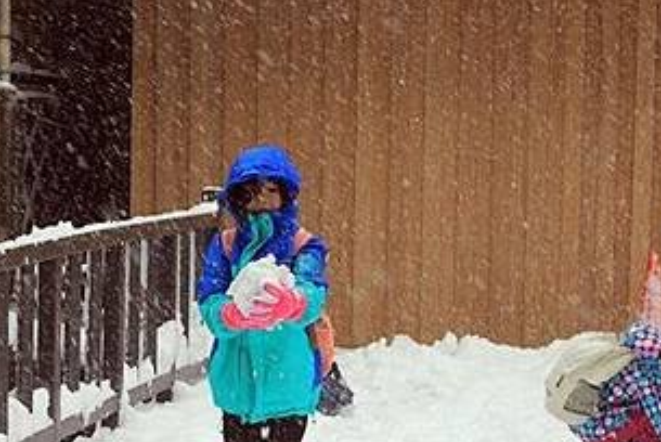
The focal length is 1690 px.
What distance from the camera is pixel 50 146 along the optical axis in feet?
54.3

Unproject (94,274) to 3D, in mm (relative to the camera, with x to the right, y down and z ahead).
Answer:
(-1342, 301, 9533)

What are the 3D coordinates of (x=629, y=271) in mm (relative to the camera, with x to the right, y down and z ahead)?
(2342, 401, 13326)

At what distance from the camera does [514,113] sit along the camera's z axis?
43.9ft

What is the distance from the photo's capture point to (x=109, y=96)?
55.0ft

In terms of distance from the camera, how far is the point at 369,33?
531 inches

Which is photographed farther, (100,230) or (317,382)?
(100,230)

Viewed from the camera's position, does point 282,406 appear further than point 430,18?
No

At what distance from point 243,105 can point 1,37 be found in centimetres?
232

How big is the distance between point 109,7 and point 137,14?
9.56 feet

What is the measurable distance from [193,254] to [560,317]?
3481mm

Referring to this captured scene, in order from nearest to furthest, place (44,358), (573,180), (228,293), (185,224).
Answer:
(228,293) < (44,358) < (185,224) < (573,180)

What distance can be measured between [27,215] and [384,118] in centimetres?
424

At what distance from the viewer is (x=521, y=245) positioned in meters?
13.4

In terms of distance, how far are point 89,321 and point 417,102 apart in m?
4.78

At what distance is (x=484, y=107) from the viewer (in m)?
13.4

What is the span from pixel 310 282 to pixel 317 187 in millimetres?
7574

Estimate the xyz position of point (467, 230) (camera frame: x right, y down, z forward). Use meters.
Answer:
(1.08, 0.08, 13.44)

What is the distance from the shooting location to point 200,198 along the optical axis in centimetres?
1382

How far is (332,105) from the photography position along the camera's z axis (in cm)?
1356

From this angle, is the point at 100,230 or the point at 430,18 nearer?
the point at 100,230

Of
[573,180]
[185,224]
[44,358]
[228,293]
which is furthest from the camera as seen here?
[573,180]

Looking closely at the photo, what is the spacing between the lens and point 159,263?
1070 cm
